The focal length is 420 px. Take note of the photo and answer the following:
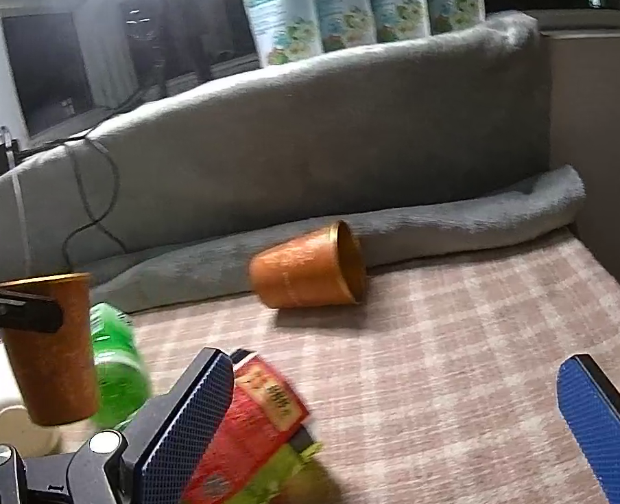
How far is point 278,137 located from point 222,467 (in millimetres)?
301

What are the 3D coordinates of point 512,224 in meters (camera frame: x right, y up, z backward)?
(0.179, 0.024, -0.344)

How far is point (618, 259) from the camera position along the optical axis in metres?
0.43

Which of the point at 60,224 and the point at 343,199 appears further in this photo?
the point at 60,224

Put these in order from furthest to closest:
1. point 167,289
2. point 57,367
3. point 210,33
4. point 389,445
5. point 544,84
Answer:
point 210,33, point 167,289, point 544,84, point 389,445, point 57,367

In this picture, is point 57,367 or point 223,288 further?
point 223,288

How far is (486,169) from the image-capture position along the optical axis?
39.3cm

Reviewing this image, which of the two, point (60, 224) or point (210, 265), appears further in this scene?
point (60, 224)

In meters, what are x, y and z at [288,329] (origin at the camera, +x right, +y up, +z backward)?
(-0.019, -0.066, -0.359)

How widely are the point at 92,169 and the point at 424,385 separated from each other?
1.300 ft

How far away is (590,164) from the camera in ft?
1.24

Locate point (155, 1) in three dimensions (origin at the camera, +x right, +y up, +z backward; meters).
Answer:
(-0.198, 0.289, -0.415)

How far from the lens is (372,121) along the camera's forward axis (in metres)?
0.38

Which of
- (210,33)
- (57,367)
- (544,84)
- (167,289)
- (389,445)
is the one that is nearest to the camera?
(57,367)

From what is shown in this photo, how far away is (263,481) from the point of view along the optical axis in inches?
7.30

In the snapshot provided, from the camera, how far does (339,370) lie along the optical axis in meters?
0.30

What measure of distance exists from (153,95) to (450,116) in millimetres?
365

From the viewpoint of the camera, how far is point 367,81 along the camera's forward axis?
361 millimetres

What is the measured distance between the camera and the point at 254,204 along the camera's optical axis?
42.9 centimetres

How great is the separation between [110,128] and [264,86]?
17.8 centimetres

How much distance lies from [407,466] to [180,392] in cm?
16.9

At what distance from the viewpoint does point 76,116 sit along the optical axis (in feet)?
3.32

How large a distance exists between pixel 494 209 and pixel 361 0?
29.0 centimetres
